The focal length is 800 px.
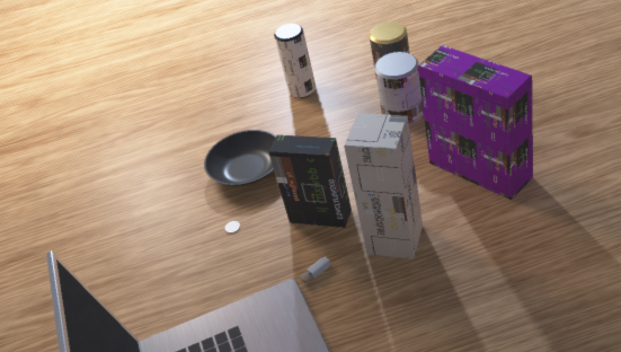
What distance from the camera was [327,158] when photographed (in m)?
1.132

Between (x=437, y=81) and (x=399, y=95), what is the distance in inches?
6.76

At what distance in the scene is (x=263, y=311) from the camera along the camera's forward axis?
44.27 inches

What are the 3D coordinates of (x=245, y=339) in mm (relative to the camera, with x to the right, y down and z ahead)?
(-88, 219, 1097)

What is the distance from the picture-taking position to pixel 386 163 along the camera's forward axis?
3.404 feet

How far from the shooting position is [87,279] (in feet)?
4.106

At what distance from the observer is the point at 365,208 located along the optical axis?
1111 millimetres

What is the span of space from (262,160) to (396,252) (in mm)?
327

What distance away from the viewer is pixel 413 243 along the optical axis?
1.146m

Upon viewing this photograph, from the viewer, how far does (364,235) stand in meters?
1.152

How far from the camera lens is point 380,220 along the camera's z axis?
1119mm

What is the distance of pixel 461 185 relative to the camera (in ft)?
4.088

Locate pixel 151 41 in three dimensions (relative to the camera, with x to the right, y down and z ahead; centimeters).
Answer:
(-34.4, -29.2, 173.8)

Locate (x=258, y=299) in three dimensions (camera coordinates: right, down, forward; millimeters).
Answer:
(-73, 174, 1142)

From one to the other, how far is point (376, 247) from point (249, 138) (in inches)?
13.98
